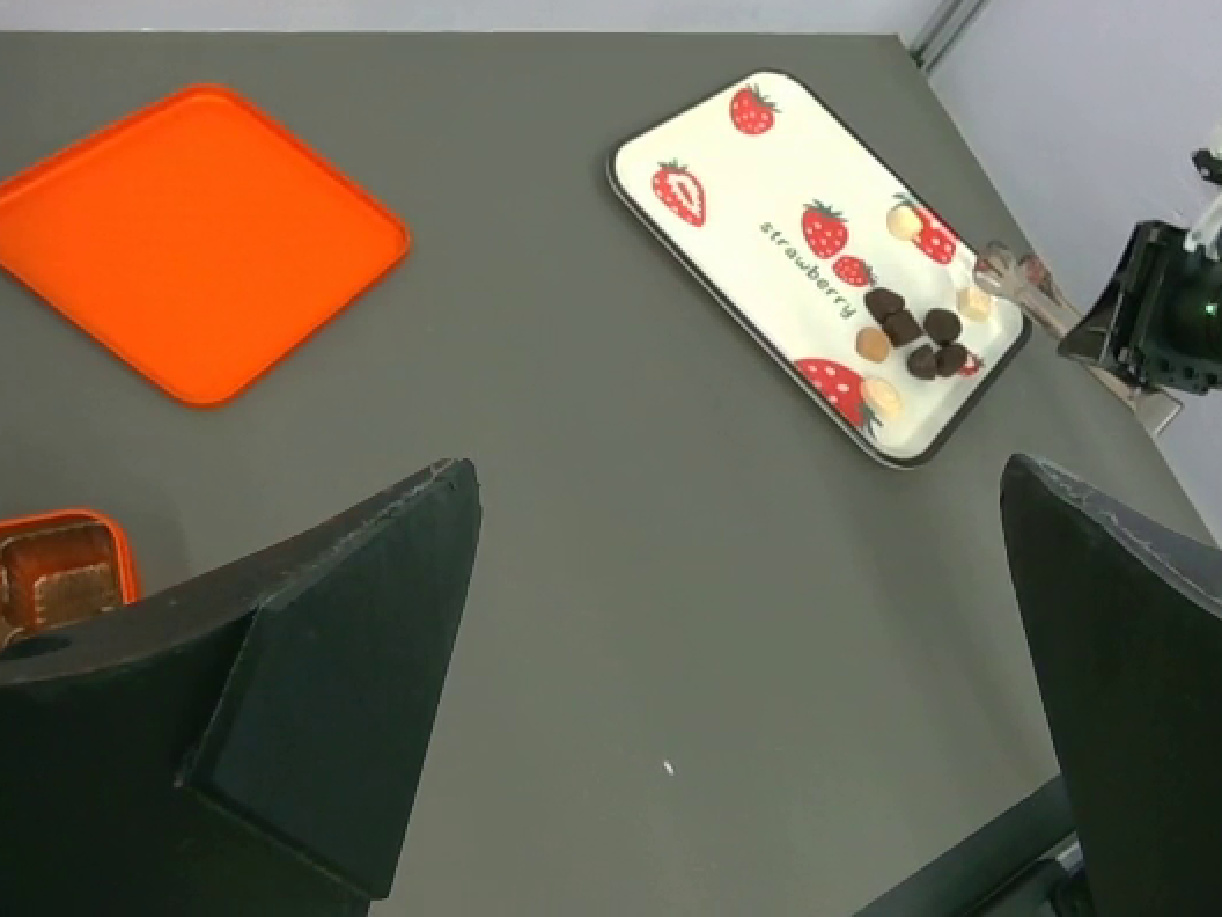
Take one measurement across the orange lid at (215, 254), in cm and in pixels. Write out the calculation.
True size ≈ 18.7 cm
Opposite edges: (75, 146), (313, 330)
Size in pixels = sqrt((313 - 75)^2 + (330 - 146)^2) = 301 px
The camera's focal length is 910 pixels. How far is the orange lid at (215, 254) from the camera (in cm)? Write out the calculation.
Distance = focal length * true size / size in pixels = 910 * 18.7 / 301 = 56.5 cm
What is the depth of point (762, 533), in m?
0.625
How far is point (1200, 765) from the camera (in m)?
0.085
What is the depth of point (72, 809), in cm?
6.1
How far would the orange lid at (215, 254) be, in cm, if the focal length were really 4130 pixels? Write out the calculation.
Distance = focal length * true size / size in pixels = 4130 * 18.7 / 301 = 256.6 cm
